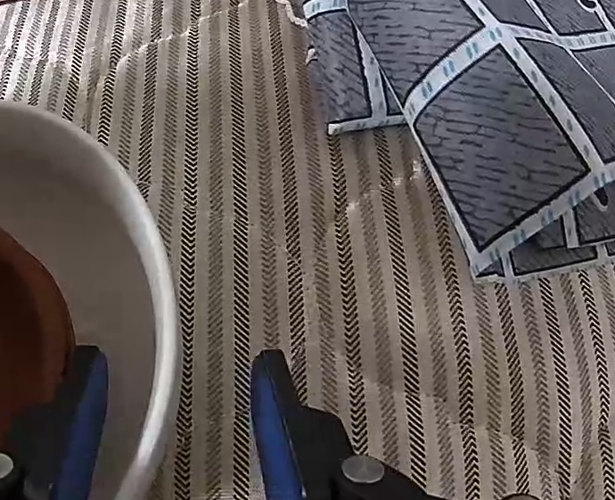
[request] Of the two, the spot at pixel [73, 435] and the spot at pixel [118, 138], which is closest to the camera?
Options: the spot at pixel [73, 435] | the spot at pixel [118, 138]
[reply] the spot at pixel [73, 435]
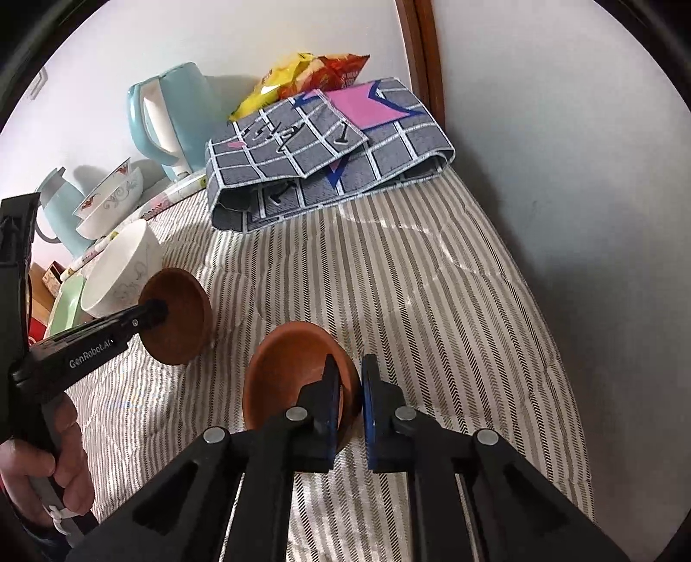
[request] Of the two, the spot at pixel [535, 366] and the spot at pixel [177, 391], which is closest to the camera?
Options: the spot at pixel [535, 366] | the spot at pixel [177, 391]
[reply] the spot at pixel [535, 366]
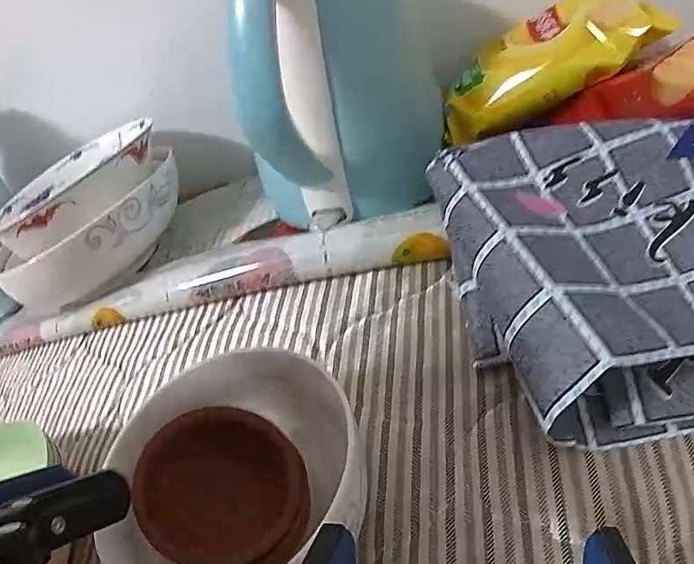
[request] Of the two, the spot at pixel [484, 305] and the spot at pixel [80, 265], which is closest to the camera?
Options: the spot at pixel [484, 305] | the spot at pixel [80, 265]
[reply] the spot at pixel [484, 305]
